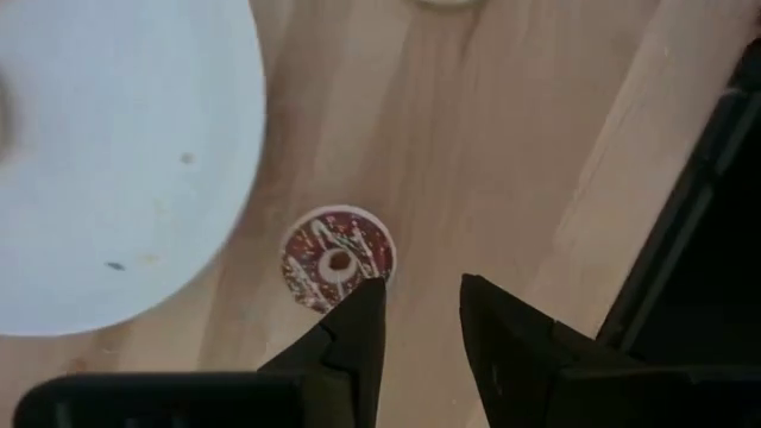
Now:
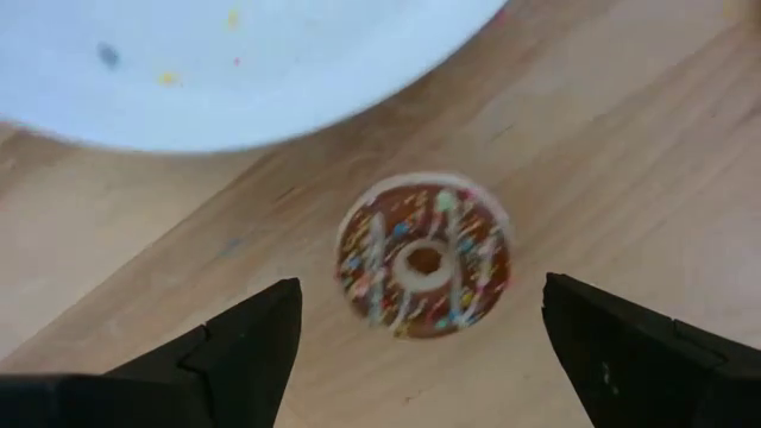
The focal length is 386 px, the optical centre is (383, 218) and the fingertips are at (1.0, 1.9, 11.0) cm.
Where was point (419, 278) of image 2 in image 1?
[343, 272]
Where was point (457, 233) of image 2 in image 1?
[336, 238]
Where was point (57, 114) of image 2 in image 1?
[110, 310]
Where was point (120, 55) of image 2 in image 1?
[120, 262]
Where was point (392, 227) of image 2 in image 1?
[301, 257]
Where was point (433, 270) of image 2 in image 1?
[349, 262]
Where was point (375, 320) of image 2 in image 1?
[330, 309]
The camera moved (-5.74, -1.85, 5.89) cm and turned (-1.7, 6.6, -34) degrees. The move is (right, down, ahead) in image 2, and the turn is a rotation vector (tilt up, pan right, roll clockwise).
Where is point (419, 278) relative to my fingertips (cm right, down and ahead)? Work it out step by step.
Match in image 1: (343, 272)
Lens distortion: small
Corrected for the turn = (343, 272) rotated by (1.7, -6.6, 34) degrees = (279, 217)
Shift in x = 279 - 419 = -140 px
Pixels from centre = 279 - 383 = -104 px
Depth = (focal length * move right - pixels from centre * move ahead) / shift = (386 * (-5.74) - (-104) * 5.89) / (-140) = (-2215.64 - (-612.56)) / (-140) = -1603.08 / (-140) = 11.5 cm
Right of the camera = (x - centre x) * depth / focal length = (419 - 383) * 11.5 / 386 = 1.1 cm
Down from the camera = (y - centre y) * depth / focal length = (278 - 218) * 11.5 / 386 = 1.8 cm
Offset = (right, down, depth) - fingertips = (1.1, 1.8, 11.5) - (1.0, 1.9, 11.0) = (0.1, -0.1, 0.5) cm
Between the fingers? maybe
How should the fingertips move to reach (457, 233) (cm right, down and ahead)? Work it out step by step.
Match in image 1: (336, 238)
Lens distortion: small
Corrected for the turn = (336, 238) rotated by (1.7, -6.6, 34) degrees = (293, 184)
Shift in x = 293 - 457 = -164 px
Pixels from centre = 293 - 383 = -90 px
Depth = (focal length * move right - pixels from centre * move ahead) / shift = (386 * (-5.74) - (-90) * 5.89) / (-164) = (-2215.64 - (-530.1)) / (-164) = -1685.54 / (-164) = 10.3 cm
Right of the camera = (x - centre x) * depth / focal length = (457 - 383) * 10.3 / 386 = 2.0 cm
Down from the camera = (y - centre y) * depth / focal length = (233 - 218) * 10.3 / 386 = 0.4 cm
Offset = (right, down, depth) - fingertips = (2.0, 0.4, 10.3) - (1.0, 1.9, 11.0) = (1.0, -1.5, -0.7) cm
Between the fingers? maybe
